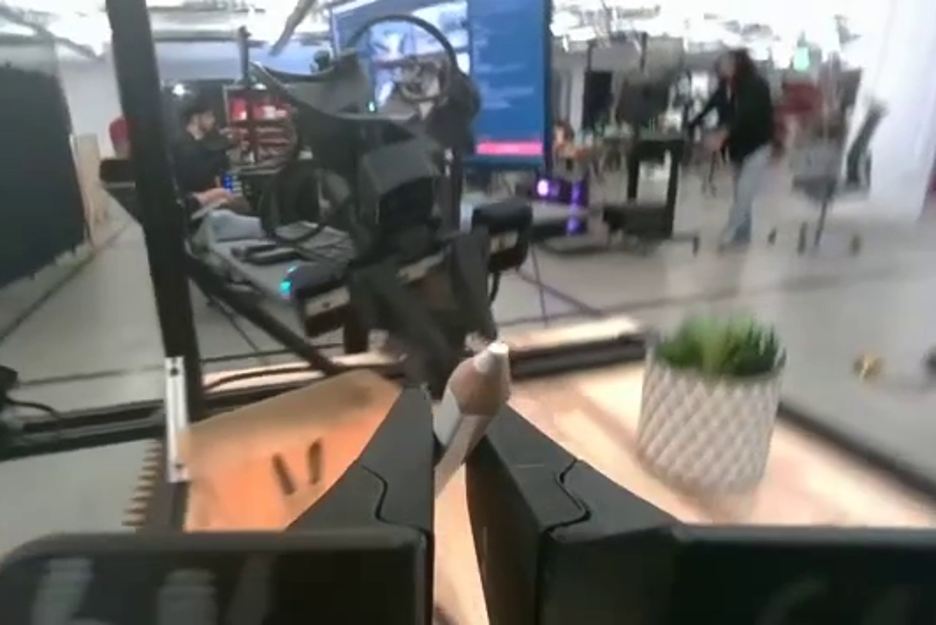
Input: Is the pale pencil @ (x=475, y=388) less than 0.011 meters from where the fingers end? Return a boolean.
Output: false
